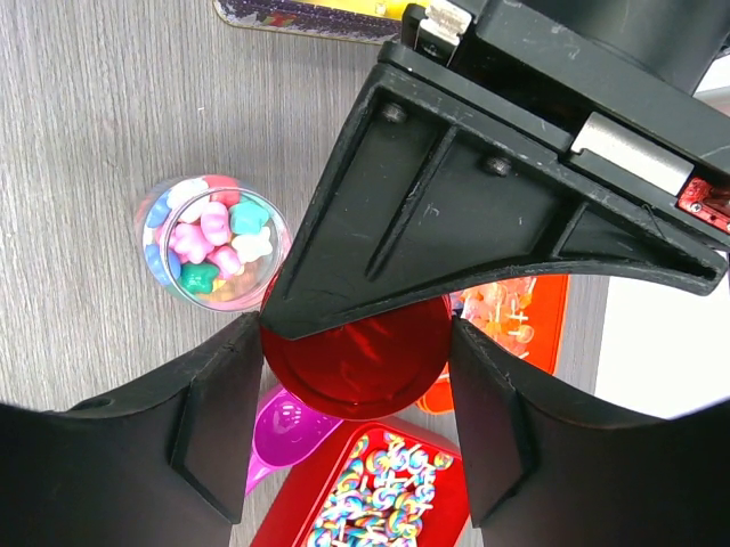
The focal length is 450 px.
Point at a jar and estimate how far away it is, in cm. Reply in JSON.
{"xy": [213, 238], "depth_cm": 24.9}
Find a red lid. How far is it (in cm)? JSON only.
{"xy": [363, 369], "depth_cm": 13.9}
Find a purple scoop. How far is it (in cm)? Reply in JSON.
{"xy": [290, 430], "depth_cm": 36.7}
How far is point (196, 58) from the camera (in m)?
0.306
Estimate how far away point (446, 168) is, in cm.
11.1
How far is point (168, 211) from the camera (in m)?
0.245
